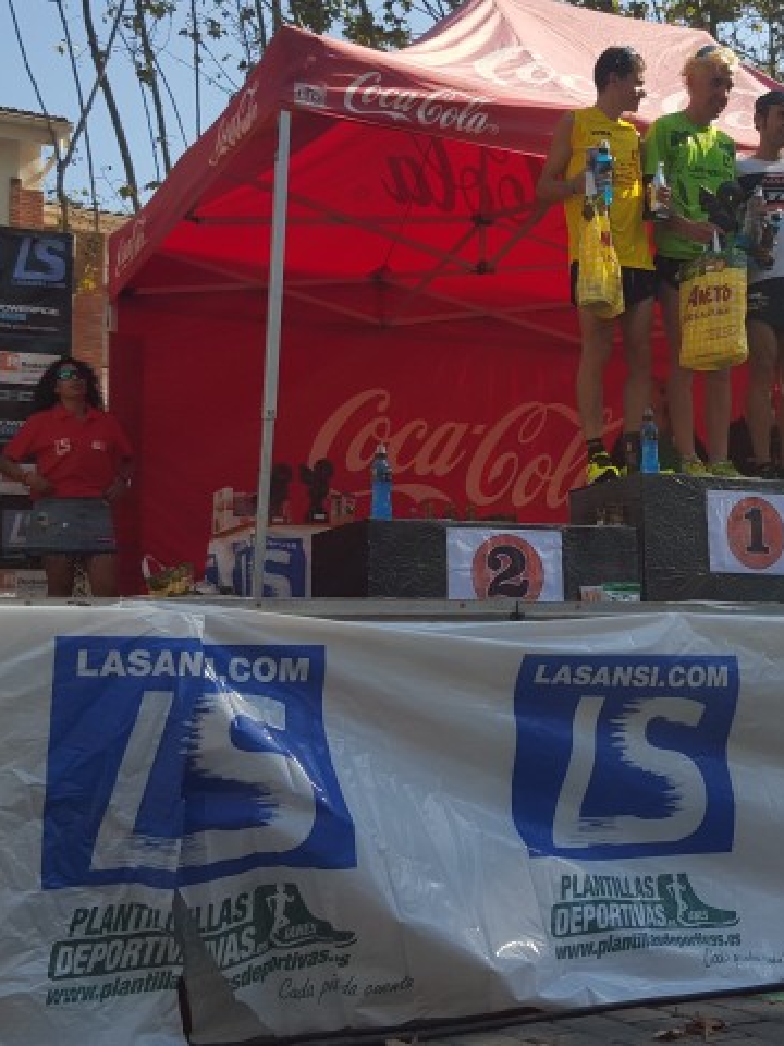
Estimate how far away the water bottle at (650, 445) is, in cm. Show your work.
Endpoints: (650, 409), (650, 474)
True size ≈ 26.8 cm
Size in the image = 474 - 409 = 65 px
Focal length ≈ 1380 px
Depth = focal length × true size / size in the image = 1380 × 26.8 / 65 = 569.0 cm
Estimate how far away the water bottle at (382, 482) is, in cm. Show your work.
Endpoints: (381, 443), (381, 520)
True size ≈ 30.7 cm
Size in the image = 520 - 443 = 77 px
Depth = focal length × true size / size in the image = 1380 × 30.7 / 77 = 550.2 cm
